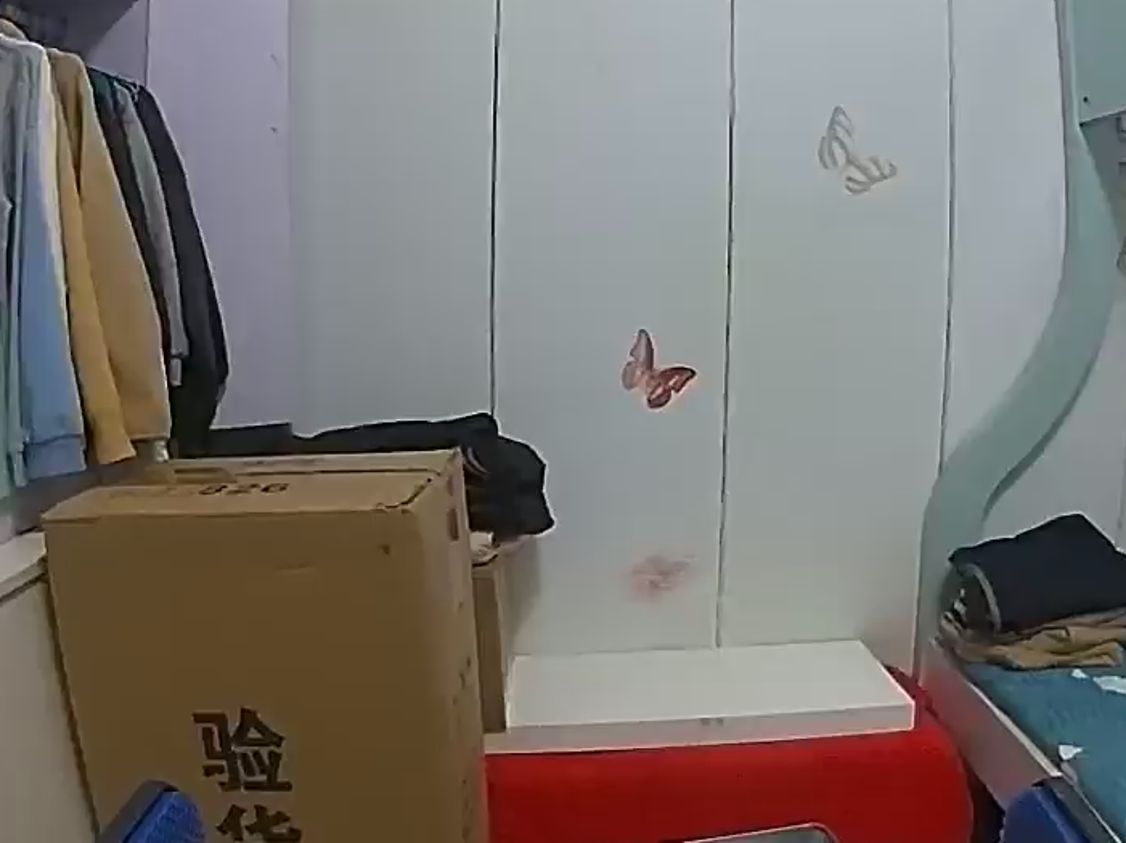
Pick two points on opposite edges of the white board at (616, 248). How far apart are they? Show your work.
Real size ≈ 39.0 cm
Edges: (497, 246), (727, 250)
Size in pixels = √((727 - 497)² + (250 - 246)²) = 230 px
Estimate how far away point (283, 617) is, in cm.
98.7
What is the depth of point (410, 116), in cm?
157.5
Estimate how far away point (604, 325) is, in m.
1.676
